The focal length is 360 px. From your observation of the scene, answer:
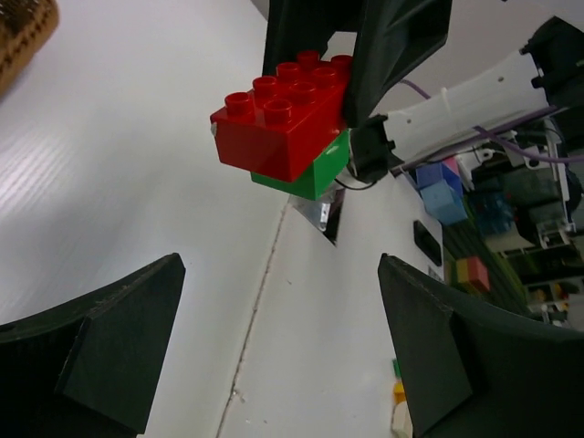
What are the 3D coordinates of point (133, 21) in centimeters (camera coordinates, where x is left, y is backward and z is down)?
(20.2, -44.3, -24.8)

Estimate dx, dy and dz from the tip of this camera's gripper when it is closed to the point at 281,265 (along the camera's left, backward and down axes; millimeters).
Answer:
(13, -363, 47)

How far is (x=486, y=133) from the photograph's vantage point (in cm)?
70.2

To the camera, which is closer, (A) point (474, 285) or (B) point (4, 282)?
(B) point (4, 282)

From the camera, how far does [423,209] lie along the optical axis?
1.04 metres

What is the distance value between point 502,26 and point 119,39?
26.46 inches

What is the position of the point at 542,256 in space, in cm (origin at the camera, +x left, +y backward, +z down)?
(-340.4, -487.6, 51.7)

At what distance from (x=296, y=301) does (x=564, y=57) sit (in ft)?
1.44

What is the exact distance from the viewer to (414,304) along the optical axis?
10.9 cm

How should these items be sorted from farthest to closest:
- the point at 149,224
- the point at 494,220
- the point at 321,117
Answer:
the point at 494,220
the point at 149,224
the point at 321,117

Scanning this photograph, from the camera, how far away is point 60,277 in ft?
0.99

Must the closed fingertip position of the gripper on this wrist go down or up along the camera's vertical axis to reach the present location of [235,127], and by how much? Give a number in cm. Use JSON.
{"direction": "up", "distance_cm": 4.9}

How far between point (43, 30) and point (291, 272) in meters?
0.39

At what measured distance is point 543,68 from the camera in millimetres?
412

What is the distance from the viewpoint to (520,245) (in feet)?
14.94

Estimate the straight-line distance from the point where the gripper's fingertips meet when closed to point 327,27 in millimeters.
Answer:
124

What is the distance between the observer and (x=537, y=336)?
0.06m

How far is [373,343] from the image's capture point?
63.4cm

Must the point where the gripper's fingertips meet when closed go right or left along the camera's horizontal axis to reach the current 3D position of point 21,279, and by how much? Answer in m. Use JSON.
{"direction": "left", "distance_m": 0.211}

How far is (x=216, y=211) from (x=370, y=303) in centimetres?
36.3

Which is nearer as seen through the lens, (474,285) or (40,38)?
(40,38)

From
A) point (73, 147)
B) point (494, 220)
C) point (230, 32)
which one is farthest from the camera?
point (494, 220)

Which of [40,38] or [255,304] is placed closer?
[40,38]

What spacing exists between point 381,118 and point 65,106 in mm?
399

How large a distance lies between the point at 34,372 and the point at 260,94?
104mm

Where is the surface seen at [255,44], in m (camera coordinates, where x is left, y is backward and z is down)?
(0.071, -0.637, -0.314)

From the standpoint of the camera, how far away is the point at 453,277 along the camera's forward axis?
9.158 feet
